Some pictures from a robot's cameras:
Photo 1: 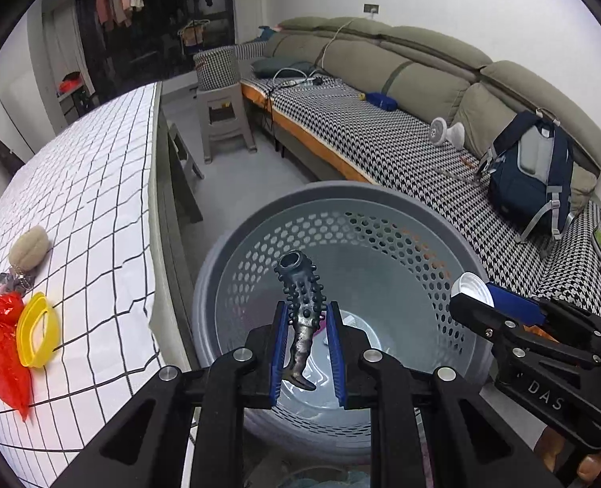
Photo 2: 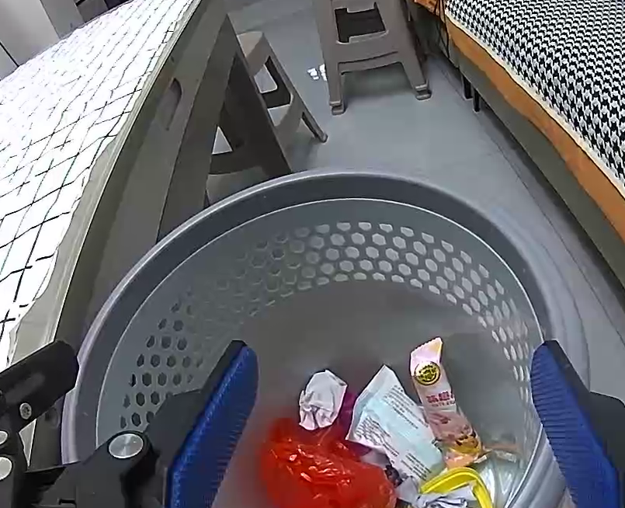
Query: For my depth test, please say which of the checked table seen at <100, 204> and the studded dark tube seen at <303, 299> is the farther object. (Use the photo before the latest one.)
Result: Depth comparison of the checked table seen at <100, 204> and the studded dark tube seen at <303, 299>: the farther is the checked table.
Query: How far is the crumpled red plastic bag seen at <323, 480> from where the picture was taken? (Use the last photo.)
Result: The crumpled red plastic bag seen at <323, 480> lies at roughly 0.316 m from the camera.
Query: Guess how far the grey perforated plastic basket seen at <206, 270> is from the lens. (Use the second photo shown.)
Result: The distance between the lens and the grey perforated plastic basket seen at <206, 270> is 0.314 m.
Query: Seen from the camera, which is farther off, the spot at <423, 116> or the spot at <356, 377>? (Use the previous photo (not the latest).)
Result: Of the spot at <423, 116> and the spot at <356, 377>, the one farther from the camera is the spot at <423, 116>.
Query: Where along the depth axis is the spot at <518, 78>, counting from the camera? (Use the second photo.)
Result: The spot at <518, 78> appears at a camera distance of 0.832 m.
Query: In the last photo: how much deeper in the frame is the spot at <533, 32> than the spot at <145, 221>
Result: Relative to the spot at <145, 221>, the spot at <533, 32> is further back by 0.427 m.
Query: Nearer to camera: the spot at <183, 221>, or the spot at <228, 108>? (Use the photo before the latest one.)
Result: For the spot at <183, 221> versus the spot at <228, 108>, closer to the camera is the spot at <183, 221>.
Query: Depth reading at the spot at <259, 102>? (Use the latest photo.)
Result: Along the camera's viewing axis, the spot at <259, 102> is 1.105 m out.
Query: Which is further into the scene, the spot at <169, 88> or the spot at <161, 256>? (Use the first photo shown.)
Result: Of the spot at <169, 88> and the spot at <161, 256>, the camera is farther from the spot at <169, 88>.
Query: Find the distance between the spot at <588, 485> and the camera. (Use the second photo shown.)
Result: The estimated depth of the spot at <588, 485> from the camera is 0.070 m.
